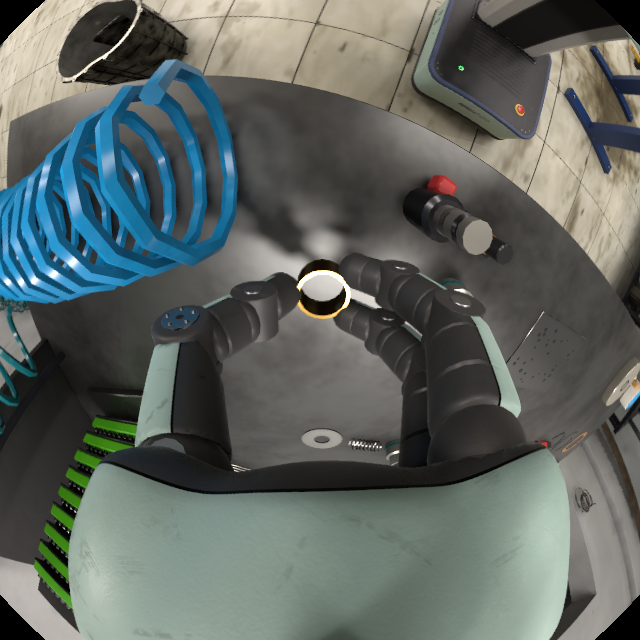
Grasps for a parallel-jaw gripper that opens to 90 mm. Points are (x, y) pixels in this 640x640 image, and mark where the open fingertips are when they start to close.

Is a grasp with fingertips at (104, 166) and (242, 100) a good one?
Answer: Yes

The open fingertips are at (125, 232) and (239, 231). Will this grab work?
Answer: Yes

